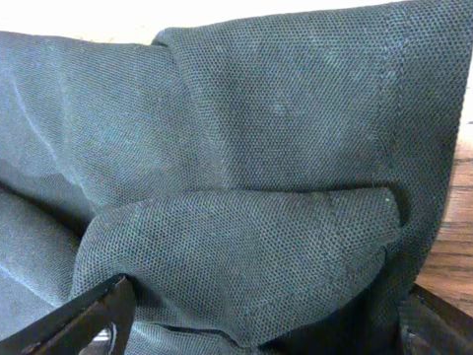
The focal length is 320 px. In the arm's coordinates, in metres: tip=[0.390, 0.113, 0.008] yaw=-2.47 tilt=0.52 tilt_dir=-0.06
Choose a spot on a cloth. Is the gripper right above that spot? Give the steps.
Cloth: at (216, 162)
Where the gripper would land: (257, 293)
Gap right in the image ≈ -0.017 m
Gap up in the image ≈ 0.038 m
Image right, in the arm's axes = (cos(yaw), sin(yaw)) = (cos(-2.47), sin(-2.47)) = (-0.783, -0.622)
Image up, in the arm's axes = (-sin(yaw), cos(yaw)) = (0.622, -0.783)
Move = gap right × image right + gap up × image up = -0.017 × (-0.783, -0.622) + 0.038 × (0.622, -0.783) = (0.037, -0.019) m
Target = tip + move = (0.390, 0.113) + (0.037, -0.019) = (0.427, 0.094) m
Length of the move = √(0.037² + (-0.019)²) = 0.042 m
Lined up (within 0.02 m)? 0.042 ≥ 0.02, so no
